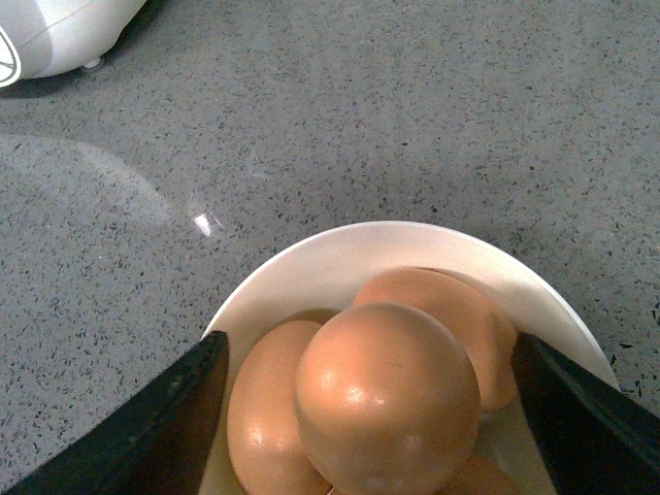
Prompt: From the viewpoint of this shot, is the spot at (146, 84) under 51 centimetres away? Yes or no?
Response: yes

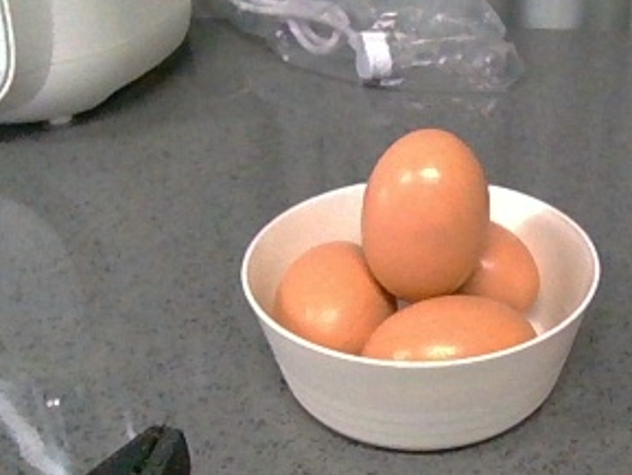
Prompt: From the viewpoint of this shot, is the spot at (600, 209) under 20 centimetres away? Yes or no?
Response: no

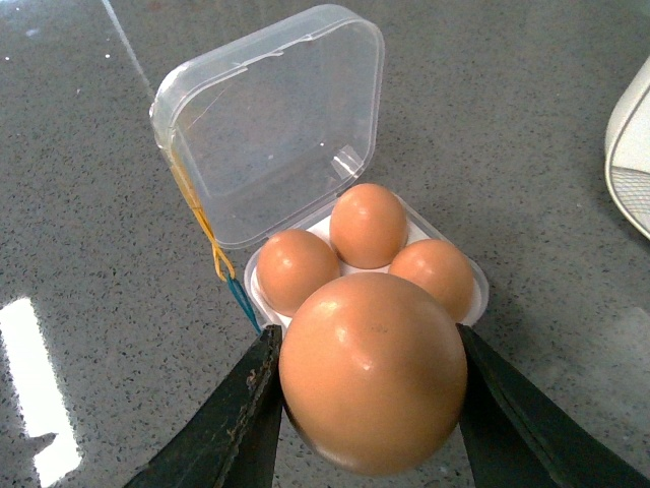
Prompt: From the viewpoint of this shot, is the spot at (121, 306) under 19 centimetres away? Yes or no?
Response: no

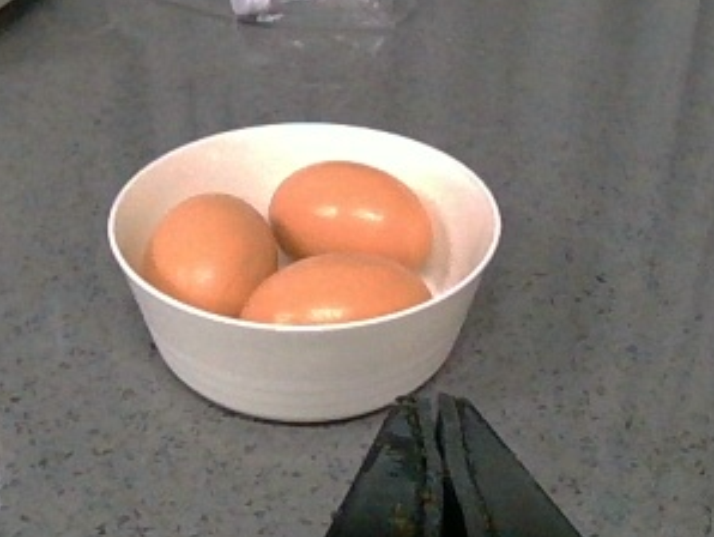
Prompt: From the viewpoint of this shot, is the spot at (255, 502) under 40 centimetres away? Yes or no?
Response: yes

